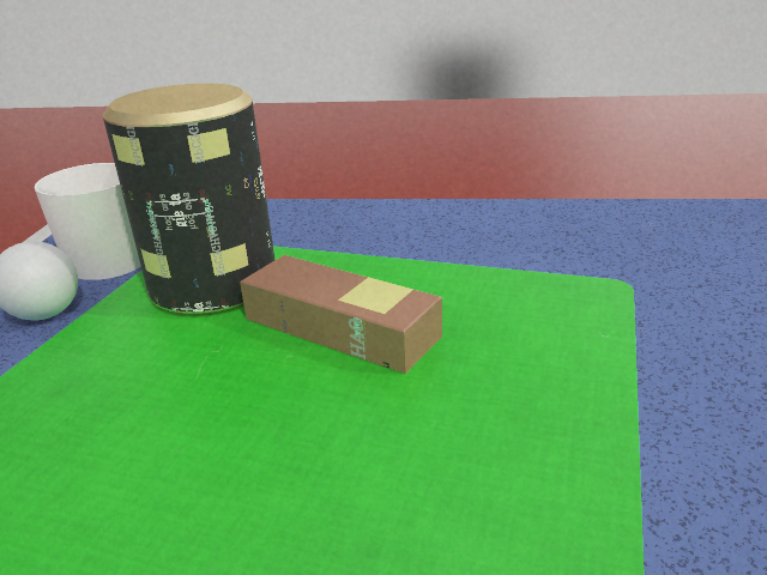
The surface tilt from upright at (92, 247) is 5°.
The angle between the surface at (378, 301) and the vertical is 90°.
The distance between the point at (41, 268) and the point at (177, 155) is 10 cm.
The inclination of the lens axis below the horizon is 29°.
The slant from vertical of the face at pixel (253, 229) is 0°.
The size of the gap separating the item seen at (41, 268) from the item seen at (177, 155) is 3 cm.
